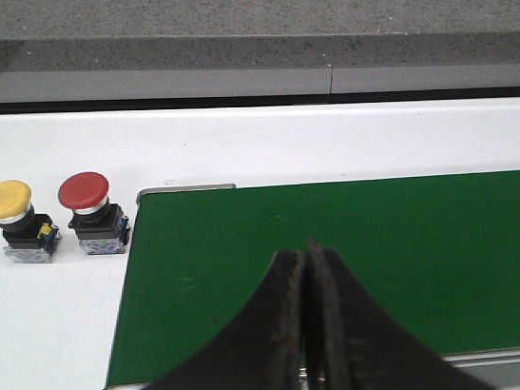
**Question:** Any idea how wide the round red mushroom-cap button seen at (84, 189) is? Answer in millimeters. Leave out the unit.
**Answer:** 37

